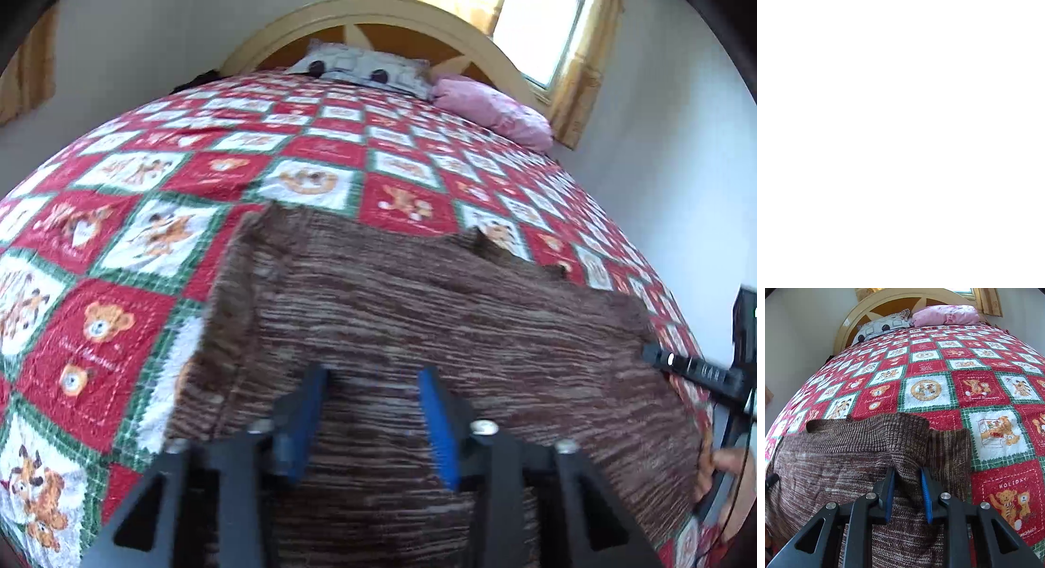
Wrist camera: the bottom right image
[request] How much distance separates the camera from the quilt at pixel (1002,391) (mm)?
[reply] It's 177mm away.
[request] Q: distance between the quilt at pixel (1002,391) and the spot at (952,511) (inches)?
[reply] It comes to 8.5in.
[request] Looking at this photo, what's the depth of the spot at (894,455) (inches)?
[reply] 4.5in or so.
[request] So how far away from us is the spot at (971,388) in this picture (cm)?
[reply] The camera is 19.6cm from the spot at (971,388).
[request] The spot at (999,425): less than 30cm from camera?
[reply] yes
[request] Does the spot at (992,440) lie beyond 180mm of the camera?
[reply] no
